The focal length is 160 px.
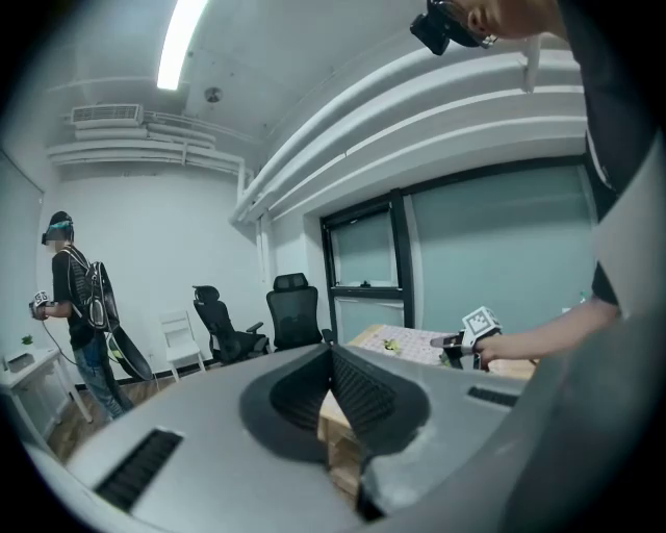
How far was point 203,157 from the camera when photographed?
1401mm

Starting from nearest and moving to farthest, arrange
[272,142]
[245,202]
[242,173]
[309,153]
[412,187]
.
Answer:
[309,153]
[412,187]
[245,202]
[242,173]
[272,142]

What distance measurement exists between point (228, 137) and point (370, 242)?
2615mm

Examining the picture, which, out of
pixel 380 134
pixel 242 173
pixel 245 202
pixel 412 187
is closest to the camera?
pixel 380 134

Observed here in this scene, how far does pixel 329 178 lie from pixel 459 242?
4.027ft

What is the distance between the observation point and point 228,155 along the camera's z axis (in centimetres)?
155.7

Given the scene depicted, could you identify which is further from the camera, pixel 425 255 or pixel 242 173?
pixel 242 173

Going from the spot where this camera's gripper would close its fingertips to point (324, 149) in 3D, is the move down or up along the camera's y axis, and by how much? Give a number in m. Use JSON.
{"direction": "up", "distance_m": 0.870}

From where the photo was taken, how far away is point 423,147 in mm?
807

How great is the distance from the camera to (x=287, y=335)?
56.18 inches

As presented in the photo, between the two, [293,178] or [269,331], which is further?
[269,331]

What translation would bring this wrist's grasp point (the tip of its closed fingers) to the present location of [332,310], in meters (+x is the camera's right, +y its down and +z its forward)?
(-0.014, 0.484, 1.754)

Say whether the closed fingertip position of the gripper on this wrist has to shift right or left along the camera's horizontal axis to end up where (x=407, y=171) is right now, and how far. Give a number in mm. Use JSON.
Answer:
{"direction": "right", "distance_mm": 503}

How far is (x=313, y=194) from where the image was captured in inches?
62.14

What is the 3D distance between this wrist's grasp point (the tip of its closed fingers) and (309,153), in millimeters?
1296

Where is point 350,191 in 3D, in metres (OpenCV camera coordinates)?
(0.144, -0.634, 1.233)

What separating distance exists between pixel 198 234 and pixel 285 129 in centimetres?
184.0

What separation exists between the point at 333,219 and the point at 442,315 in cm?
146.0

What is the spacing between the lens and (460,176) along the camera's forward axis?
0.89 meters

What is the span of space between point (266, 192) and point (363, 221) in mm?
1066

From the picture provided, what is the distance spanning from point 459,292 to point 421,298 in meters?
0.31

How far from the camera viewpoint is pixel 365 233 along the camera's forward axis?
5.181ft

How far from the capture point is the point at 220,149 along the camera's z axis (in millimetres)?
1693

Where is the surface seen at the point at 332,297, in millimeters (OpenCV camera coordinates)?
(-6, 368, 1858)

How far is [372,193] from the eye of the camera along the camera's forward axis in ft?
4.21

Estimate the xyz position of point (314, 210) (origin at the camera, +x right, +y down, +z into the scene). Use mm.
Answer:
(-193, -594, 1606)

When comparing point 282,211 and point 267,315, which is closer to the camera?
point 282,211
